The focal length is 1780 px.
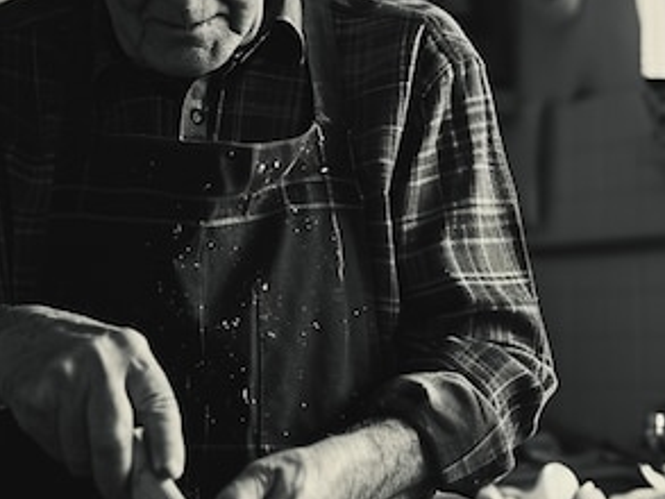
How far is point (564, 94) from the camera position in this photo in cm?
307

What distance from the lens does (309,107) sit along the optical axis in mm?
1568

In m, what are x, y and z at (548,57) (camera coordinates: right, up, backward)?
(0.38, 0.34, -3.11)

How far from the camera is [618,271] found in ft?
9.68

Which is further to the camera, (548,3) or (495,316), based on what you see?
(548,3)

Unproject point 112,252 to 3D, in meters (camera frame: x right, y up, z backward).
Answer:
(-0.19, 0.00, -1.50)

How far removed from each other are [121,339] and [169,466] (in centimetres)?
10

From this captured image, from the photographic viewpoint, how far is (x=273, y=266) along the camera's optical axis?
1.51 meters

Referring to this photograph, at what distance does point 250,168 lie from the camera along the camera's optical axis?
151 centimetres

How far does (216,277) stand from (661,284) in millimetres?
1511

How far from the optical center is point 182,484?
1.47 metres

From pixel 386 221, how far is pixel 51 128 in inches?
12.0

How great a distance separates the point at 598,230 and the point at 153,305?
5.29 feet

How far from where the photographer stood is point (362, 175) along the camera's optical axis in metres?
1.55

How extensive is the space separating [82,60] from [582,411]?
1639 mm

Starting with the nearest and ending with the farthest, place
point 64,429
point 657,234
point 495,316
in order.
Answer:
point 64,429
point 495,316
point 657,234

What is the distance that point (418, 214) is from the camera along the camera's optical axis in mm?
1534

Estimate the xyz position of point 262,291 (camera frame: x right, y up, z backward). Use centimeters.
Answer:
(-6, -4, -150)

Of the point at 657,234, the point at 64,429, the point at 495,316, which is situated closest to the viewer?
the point at 64,429

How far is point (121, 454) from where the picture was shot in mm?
1061

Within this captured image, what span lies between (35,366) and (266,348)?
1.24ft

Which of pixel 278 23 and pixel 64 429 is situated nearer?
pixel 64 429

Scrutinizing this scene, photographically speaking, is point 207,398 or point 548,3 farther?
point 548,3
